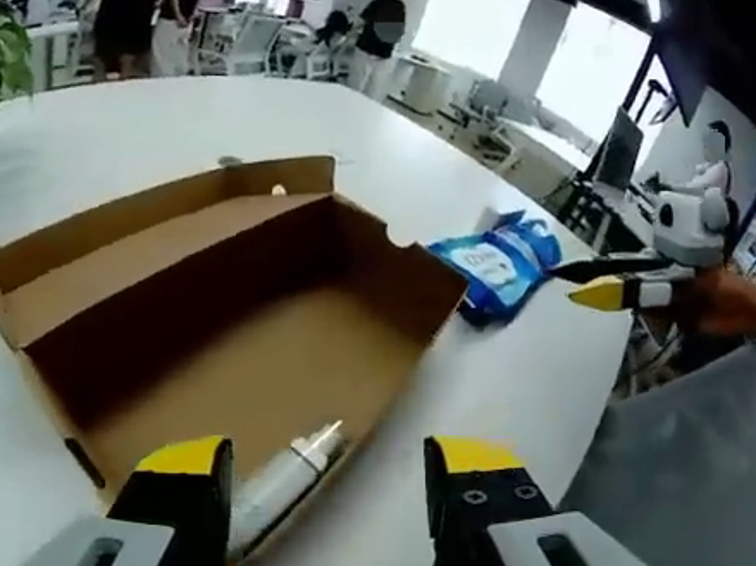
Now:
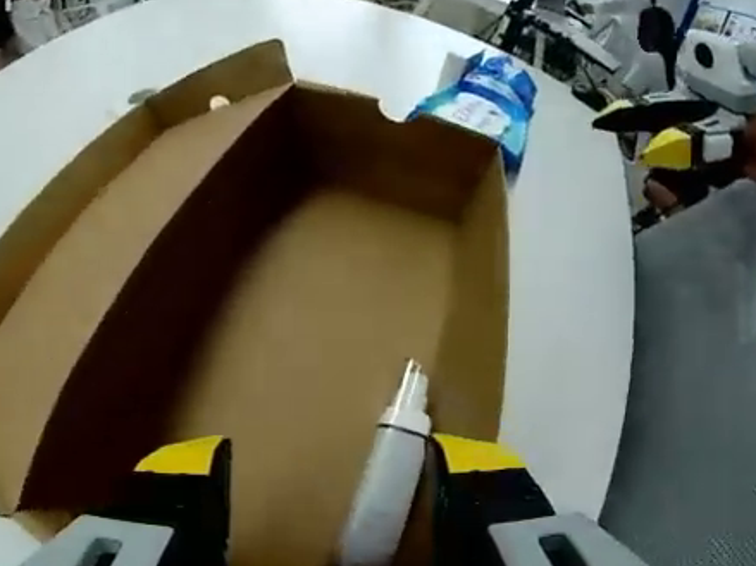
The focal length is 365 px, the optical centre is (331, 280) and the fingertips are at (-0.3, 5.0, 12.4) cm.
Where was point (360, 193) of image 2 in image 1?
[357, 299]
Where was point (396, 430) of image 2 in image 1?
[303, 460]
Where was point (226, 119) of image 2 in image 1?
[271, 205]
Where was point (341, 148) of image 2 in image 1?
[354, 258]
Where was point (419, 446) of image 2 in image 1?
[310, 478]
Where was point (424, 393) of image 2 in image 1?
[334, 444]
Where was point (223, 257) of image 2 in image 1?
[230, 301]
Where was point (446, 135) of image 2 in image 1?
[430, 266]
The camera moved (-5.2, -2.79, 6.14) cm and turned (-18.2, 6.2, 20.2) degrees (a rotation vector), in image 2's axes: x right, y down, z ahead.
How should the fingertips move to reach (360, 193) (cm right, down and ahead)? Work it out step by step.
In image 1: (357, 299)
Lens distortion: small
Corrected for the turn = (357, 299) rotated by (18.2, -6.2, -20.2) degrees = (302, 180)
Parallax in x = 302 - 360 = -58 px
Pixels from centre = 302 - 331 = -29 px
Depth = (focal length × move right - pixels from centre × move ahead) / parallax = (365 × (-5.2) - (-29) × 6.14) / (-58) = (-1898 - (-178.06)) / (-58) = -1719.94 / (-58) = 29.7 cm
Right of the camera ≈ 2.4 cm
Down from the camera ≈ -7.3 cm
Offset = (right, down, depth) - fingertips = (2.4, -7.3, 29.7) - (-0.3, 5.0, 12.4) = (2.7, -12.3, 17.3) cm
Is that point where the fingertips would close? no
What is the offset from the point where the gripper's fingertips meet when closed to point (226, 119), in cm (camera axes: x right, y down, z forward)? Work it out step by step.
In image 1: (271, 205)
Lens distortion: too large to triangulate
Depth by eye ≈ 22.1 cm
Right of the camera ≈ -7.1 cm
Down from the camera ≈ -10.8 cm
Offset = (right, down, depth) - fingertips = (-7.1, -10.8, 22.1) - (-0.3, 5.0, 12.4) = (-6.8, -15.8, 9.7) cm
Is that point where the fingertips would close? no
